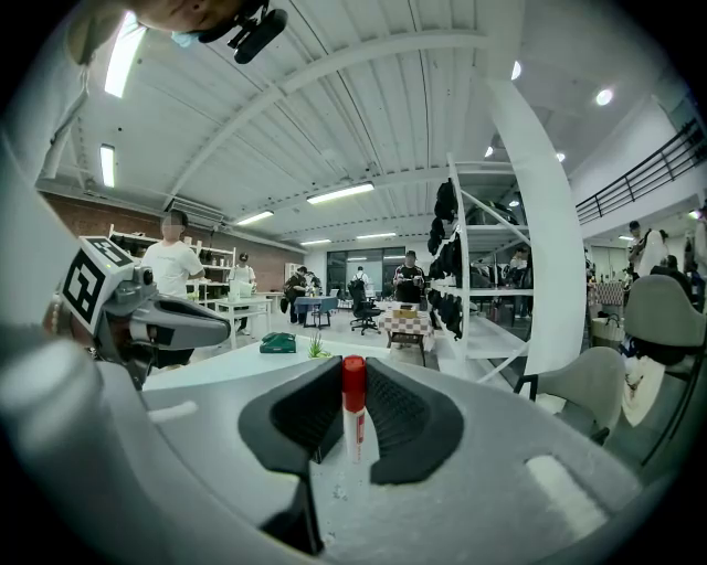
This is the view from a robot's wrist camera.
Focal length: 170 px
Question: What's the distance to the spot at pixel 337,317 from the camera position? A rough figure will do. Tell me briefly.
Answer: 4.9 meters or so.

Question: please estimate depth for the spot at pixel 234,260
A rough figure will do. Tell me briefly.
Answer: Around 3.9 meters.

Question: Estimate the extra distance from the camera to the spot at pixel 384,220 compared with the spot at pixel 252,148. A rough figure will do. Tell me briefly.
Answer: Roughly 2.6 meters farther from the camera.

